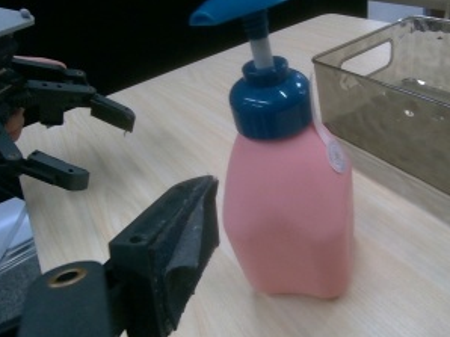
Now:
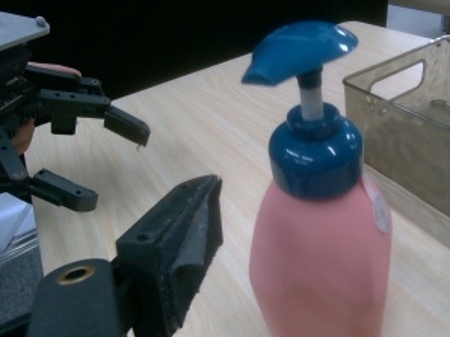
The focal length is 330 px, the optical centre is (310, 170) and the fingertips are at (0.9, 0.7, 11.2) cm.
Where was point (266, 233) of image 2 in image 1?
[234, 178]
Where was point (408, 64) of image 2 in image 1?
[376, 43]
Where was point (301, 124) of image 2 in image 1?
[254, 72]
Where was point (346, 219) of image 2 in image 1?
[301, 158]
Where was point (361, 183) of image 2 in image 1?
[313, 127]
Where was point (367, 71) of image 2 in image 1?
[336, 50]
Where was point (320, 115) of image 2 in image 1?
[271, 64]
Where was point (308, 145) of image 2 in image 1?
[262, 90]
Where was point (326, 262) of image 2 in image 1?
[287, 198]
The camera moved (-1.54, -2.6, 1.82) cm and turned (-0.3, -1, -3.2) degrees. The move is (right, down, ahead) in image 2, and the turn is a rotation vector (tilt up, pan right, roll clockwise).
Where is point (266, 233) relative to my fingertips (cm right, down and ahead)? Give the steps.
Same point in image 1: (234, 178)
Lens distortion: small
Without the rotation = (234, 178) rotated by (0.3, 1, 3.2) degrees = (240, 172)
Disparity in y = 172 - 233 = -61 px
Pixels from centre = 172 - 170 = 2 px
Depth = (focal length * move down - pixels from centre * move ahead) / disparity = (330 * (-2.6) - 2 * 1.82) / (-61) = (-858 - 3.64) / (-61) = -861.64 / (-61) = 14.1 cm
Right of the camera = (x - centre x) * depth / focal length = (266 - 310) * 14.1 / 330 = -1.9 cm
Down from the camera = (y - centre y) * depth / focal length = (233 - 170) * 14.1 / 330 = 2.7 cm
From the fingertips = (right, down, depth) - fingertips = (-1.9, 2.7, 14.1) - (0.9, 0.7, 11.2) = (-2.8, 2.0, 2.9) cm
Is that point where the fingertips would close? no
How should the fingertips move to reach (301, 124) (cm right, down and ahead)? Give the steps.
Same point in image 1: (254, 72)
Lens distortion: small
Without the rotation = (254, 72) rotated by (0.3, 1, 3.2) degrees = (265, 68)
Disparity in y = 68 - 124 = -56 px
Pixels from centre = 68 - 170 = -102 px
Depth = (focal length * move down - pixels from centre * move ahead) / disparity = (330 * (-2.6) - (-102) * 1.82) / (-56) = (-858 - (-185.64)) / (-56) = -672.36 / (-56) = 12.0 cm
Right of the camera = (x - centre x) * depth / focal length = (301 - 310) * 12.0 / 330 = -0.3 cm
Down from the camera = (y - centre y) * depth / focal length = (124 - 170) * 12.0 / 330 = -1.7 cm
From the fingertips = (right, down, depth) - fingertips = (-0.3, -1.7, 12.0) - (0.9, 0.7, 11.2) = (-1.2, -2.4, 0.8) cm
Is that point where the fingertips would close? no
